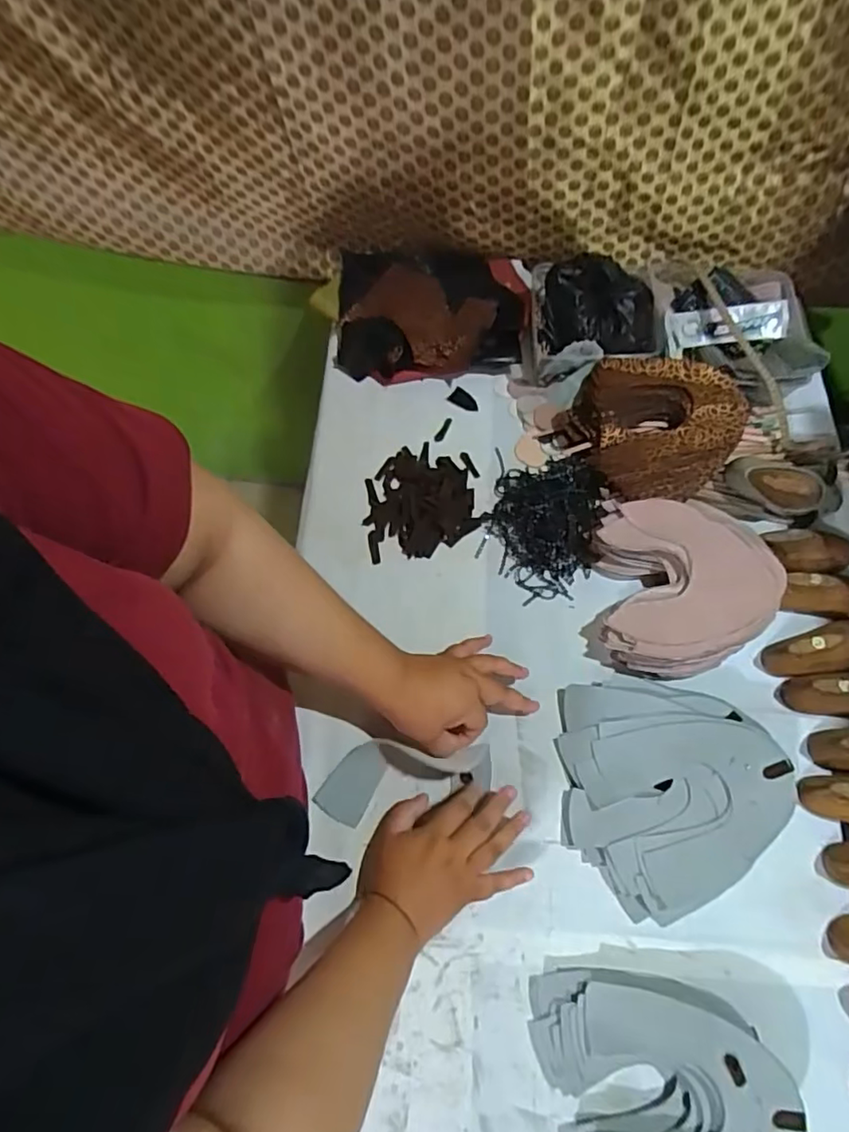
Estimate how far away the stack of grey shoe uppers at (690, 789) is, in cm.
57.5
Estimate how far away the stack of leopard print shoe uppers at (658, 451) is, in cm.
70.6
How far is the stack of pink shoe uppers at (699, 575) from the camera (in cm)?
65.0
